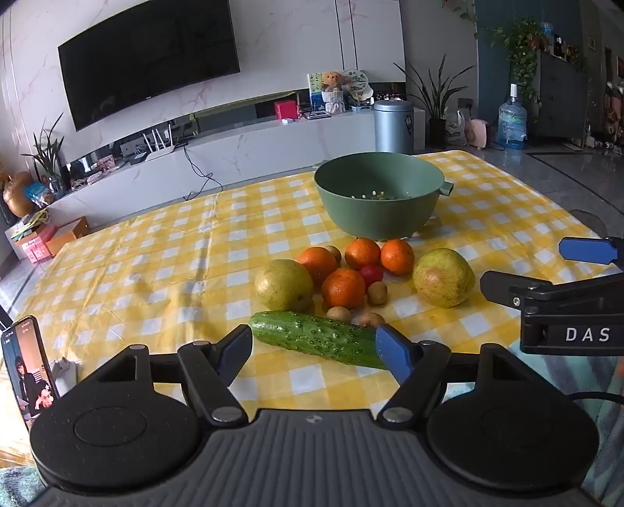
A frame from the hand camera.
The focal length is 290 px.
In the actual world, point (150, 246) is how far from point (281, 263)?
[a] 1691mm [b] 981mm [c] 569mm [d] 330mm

[d] 330mm

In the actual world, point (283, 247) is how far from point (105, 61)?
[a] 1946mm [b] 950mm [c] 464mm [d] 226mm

[a] 1946mm

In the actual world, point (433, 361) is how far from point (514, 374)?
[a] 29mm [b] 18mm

[a] 29mm

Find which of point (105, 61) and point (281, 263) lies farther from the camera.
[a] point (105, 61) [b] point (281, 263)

[a] point (105, 61)

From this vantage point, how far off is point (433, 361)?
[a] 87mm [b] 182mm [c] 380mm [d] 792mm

[a] 87mm

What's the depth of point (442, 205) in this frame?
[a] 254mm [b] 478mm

[b] 478mm

